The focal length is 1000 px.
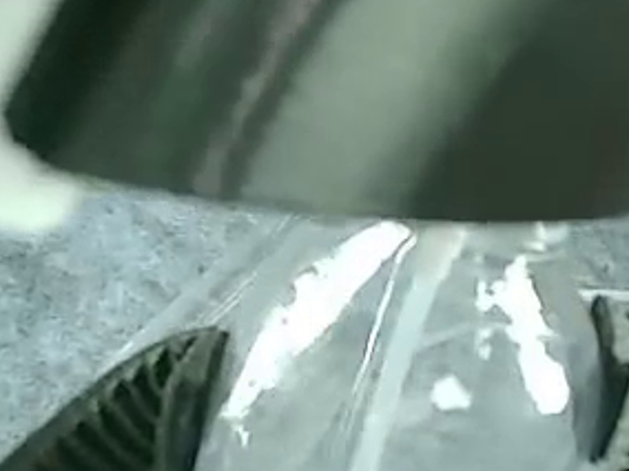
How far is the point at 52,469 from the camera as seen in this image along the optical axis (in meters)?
0.095

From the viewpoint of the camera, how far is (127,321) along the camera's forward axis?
0.234 meters

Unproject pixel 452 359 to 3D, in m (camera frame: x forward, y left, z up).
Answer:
(0.098, -0.013, -0.012)

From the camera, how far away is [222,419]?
10.8 centimetres

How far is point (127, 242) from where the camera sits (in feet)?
0.812

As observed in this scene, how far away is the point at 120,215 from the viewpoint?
25.2cm

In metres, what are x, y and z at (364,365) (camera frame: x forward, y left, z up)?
(0.099, -0.005, -0.013)

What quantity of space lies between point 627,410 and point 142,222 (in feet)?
0.553

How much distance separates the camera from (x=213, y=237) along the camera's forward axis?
0.844ft

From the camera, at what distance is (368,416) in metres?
0.098

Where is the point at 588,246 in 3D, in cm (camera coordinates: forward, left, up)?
(30.1, -8.3, -0.3)

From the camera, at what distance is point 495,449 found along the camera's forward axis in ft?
0.323

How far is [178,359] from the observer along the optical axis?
11.2 cm
